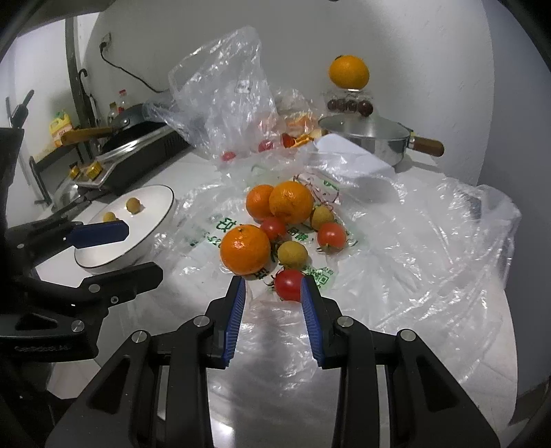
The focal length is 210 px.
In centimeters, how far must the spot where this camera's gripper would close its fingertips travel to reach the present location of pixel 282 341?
4.7

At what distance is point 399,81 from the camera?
40.6 centimetres

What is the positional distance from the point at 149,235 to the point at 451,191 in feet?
0.971

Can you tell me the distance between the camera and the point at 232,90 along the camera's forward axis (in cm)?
33.9

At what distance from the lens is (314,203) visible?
0.220 metres

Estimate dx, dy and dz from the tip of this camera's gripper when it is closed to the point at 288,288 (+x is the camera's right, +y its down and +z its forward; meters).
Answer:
(0.011, 0.010, 0.022)

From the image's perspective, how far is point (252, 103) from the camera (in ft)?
1.130

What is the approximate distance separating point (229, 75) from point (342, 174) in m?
0.304

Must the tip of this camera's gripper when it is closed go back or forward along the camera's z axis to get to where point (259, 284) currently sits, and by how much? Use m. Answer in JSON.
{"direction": "forward", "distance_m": 0.050}

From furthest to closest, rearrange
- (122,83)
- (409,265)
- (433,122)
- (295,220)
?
(122,83) > (433,122) > (295,220) > (409,265)

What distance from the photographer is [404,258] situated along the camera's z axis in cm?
14.8

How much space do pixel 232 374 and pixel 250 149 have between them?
0.346 m

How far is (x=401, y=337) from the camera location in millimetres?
60

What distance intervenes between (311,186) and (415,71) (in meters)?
0.539

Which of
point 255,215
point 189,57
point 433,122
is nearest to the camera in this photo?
point 255,215

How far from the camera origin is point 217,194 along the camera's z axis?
26.8 cm

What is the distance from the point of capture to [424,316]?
9.4 cm

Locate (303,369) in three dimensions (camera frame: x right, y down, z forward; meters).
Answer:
(0.020, 0.094, 0.114)

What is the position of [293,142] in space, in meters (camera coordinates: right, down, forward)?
(0.041, -0.155, 0.378)

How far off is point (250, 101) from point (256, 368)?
0.396 metres

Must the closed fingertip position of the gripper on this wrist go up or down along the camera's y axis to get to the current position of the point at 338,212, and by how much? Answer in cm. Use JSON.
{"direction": "up", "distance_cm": 5.0}

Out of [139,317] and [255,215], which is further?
[255,215]

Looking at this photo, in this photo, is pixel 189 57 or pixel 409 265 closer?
pixel 409 265

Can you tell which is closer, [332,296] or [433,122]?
[332,296]

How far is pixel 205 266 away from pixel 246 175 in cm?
13.0

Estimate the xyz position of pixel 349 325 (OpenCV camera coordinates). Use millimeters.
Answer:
(30, 39, 72)

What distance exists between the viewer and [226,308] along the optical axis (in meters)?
0.083
